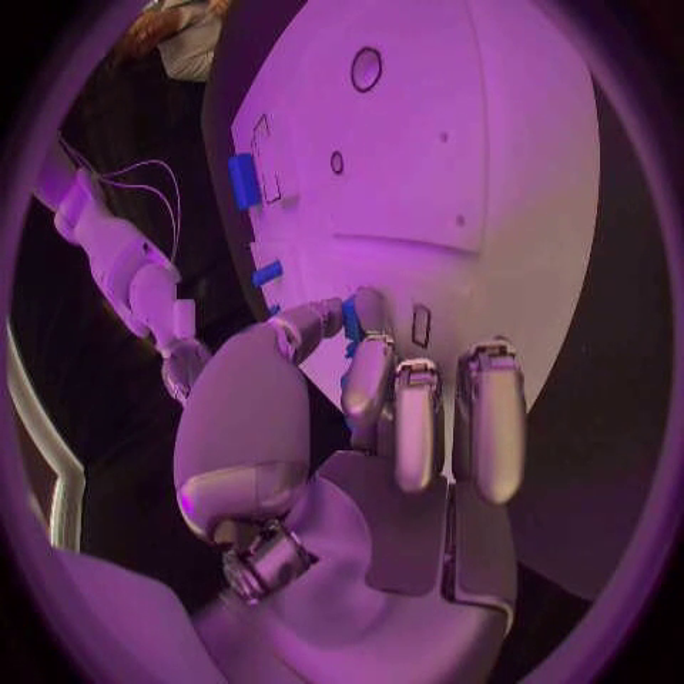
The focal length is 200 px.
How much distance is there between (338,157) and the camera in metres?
0.105

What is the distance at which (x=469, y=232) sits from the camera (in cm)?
7.1

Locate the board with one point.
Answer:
(472,144)

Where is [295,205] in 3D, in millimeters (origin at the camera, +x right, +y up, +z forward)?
(-48, 107, 170)

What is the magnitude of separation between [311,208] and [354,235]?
53mm

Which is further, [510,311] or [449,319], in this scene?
[449,319]

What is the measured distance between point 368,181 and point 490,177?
67 mm

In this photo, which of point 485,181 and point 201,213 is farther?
point 201,213

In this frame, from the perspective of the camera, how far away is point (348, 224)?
0.411ft

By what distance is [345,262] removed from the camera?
148 millimetres

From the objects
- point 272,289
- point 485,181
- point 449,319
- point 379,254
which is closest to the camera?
point 485,181

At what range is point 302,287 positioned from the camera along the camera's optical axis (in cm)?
22.0

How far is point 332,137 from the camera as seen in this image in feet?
0.329

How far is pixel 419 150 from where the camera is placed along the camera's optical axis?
0.069m

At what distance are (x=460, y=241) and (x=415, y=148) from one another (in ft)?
0.135

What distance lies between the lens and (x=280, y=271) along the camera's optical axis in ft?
0.753

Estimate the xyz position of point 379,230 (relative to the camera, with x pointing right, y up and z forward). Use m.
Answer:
(0.021, 0.053, 0.108)

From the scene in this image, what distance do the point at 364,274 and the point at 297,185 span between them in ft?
0.315
